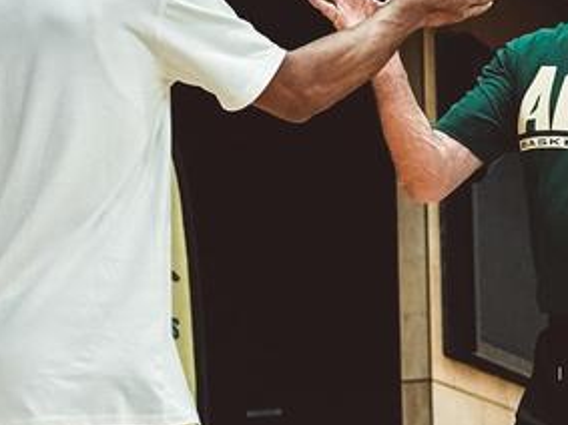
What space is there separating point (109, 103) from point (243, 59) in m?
0.21

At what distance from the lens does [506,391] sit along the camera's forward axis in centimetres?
1302

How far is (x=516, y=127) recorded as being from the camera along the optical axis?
13.8 ft

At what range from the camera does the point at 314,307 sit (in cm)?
1269

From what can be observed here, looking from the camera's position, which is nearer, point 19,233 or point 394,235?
point 19,233

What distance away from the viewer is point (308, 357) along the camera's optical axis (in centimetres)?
1266

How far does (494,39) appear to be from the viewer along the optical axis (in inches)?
512

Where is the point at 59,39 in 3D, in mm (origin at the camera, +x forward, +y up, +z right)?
(3066, 251, -326)

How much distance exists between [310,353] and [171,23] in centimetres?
964

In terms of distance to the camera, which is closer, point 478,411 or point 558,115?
point 558,115

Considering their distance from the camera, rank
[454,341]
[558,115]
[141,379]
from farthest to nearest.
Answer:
[454,341], [558,115], [141,379]

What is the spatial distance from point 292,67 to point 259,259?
986cm

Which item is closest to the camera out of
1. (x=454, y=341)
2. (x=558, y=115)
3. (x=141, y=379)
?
(x=141, y=379)

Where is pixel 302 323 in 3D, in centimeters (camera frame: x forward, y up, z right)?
(1274, -67, 11)

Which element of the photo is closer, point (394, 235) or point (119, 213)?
point (119, 213)

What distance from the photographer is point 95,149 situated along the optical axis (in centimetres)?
304

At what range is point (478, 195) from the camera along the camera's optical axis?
485 inches

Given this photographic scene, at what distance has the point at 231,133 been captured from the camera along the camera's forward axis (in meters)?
13.2

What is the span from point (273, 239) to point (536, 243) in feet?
29.4

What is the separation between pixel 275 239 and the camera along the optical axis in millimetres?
12995

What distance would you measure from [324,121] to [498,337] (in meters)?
1.68

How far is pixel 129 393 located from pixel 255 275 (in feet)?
32.9

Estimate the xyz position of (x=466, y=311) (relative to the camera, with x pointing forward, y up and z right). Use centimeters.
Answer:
(1218, -57, 105)
